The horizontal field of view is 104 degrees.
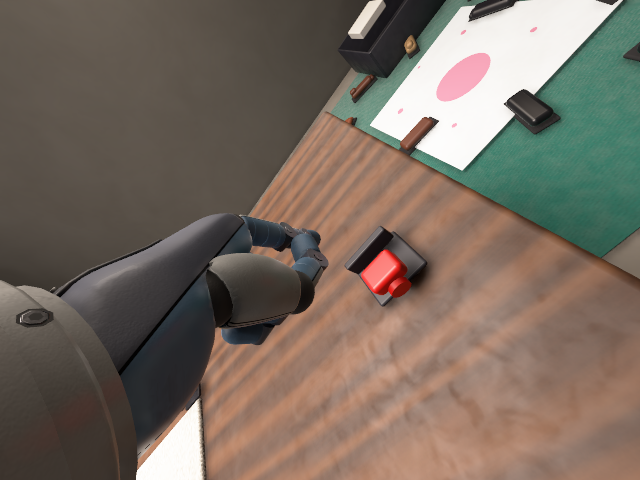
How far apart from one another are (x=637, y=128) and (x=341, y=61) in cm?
181.0

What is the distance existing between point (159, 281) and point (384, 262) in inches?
10.54

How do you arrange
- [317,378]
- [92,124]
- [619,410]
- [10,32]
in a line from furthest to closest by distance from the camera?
[92,124] > [10,32] > [317,378] > [619,410]

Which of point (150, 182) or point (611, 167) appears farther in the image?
point (150, 182)

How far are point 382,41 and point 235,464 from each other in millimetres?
1983

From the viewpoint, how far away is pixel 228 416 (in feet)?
1.654

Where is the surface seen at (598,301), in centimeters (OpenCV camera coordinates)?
(23.8, 5.3, 21.5)

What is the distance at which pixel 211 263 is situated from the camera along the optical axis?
0.262 feet

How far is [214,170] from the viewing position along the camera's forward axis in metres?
2.085

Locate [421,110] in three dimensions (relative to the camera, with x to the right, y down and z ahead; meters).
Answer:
(0.541, -0.690, 1.336)

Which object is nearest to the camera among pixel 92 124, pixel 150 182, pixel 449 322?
pixel 449 322

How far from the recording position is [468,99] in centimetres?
116.2

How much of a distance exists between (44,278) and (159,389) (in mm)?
3006

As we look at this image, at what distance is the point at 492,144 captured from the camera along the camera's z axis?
3.395 feet

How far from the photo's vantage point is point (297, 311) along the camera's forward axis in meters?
0.104

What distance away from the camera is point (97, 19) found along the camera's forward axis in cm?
137.5

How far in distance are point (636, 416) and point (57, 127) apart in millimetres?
2465

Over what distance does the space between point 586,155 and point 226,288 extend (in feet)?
3.915

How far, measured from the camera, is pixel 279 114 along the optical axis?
6.658 feet

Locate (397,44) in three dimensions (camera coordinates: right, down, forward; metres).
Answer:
(0.480, -1.210, 1.553)

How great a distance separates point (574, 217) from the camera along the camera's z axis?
783 millimetres

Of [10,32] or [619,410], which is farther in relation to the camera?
[10,32]

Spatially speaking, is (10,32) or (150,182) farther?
(150,182)
